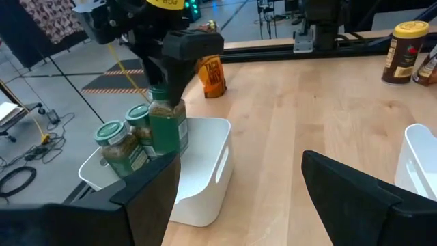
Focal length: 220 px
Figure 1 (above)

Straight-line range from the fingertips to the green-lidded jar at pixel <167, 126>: 221 mm.
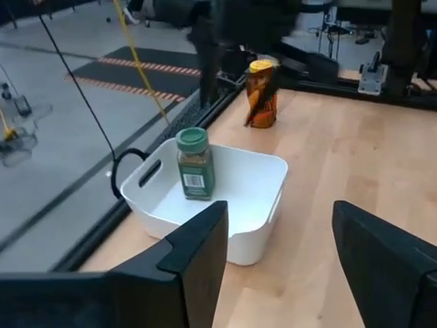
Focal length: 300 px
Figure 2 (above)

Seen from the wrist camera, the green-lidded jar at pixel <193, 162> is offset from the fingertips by 95 mm left.
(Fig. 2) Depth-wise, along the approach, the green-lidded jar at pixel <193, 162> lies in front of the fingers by 296 mm.
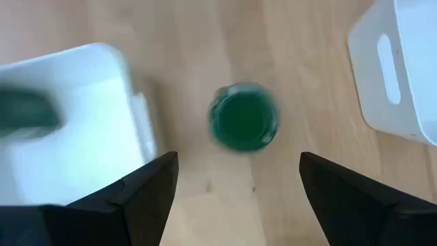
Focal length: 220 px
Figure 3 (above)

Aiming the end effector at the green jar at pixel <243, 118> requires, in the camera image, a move up.
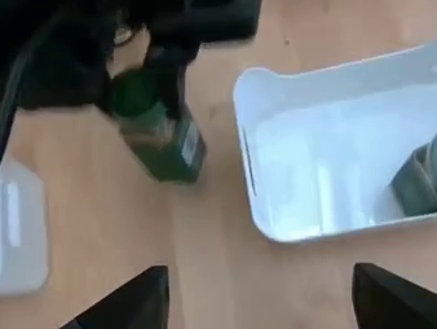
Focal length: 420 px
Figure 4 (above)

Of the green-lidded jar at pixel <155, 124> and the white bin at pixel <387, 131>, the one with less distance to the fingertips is the green-lidded jar.
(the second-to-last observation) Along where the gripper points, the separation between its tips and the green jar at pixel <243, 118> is 35 mm.
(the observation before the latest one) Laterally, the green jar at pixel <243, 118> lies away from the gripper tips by 4 mm right.
